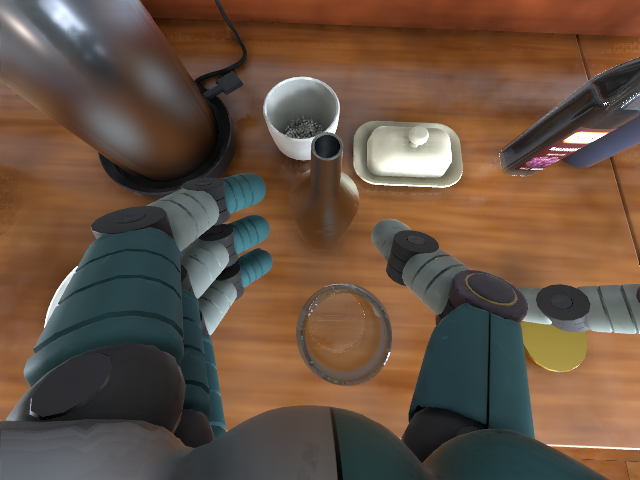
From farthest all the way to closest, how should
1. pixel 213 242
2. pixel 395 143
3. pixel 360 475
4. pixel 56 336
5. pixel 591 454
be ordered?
1. pixel 591 454
2. pixel 395 143
3. pixel 213 242
4. pixel 56 336
5. pixel 360 475

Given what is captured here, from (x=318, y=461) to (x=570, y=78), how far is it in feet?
1.962

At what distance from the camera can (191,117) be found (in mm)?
257

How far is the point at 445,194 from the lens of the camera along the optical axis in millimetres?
317

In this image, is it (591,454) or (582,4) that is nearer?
(582,4)

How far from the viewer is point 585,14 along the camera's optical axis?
358 mm

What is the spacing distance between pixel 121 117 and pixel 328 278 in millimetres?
262

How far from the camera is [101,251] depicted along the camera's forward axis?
0.268 feet

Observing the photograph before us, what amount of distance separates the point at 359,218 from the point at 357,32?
1.084ft

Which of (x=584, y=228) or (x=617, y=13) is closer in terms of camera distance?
(x=584, y=228)

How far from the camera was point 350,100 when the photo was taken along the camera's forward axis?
35.2 cm

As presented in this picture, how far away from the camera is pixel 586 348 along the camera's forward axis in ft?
0.841

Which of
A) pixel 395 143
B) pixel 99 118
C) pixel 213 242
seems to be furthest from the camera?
pixel 395 143

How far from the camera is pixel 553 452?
46mm

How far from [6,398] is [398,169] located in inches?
21.07

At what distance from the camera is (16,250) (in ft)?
0.969

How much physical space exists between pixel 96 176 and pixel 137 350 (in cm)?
39.8

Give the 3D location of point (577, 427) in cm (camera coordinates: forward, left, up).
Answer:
(25.4, -28.8, -21.0)

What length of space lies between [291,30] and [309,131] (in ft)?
0.675

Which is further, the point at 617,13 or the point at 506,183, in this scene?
the point at 617,13

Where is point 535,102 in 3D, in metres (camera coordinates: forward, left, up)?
(0.354, -0.336, 0.214)

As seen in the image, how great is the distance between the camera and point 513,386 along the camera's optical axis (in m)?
0.080

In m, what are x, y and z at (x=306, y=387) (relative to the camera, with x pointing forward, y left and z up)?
(0.262, 0.016, -0.170)
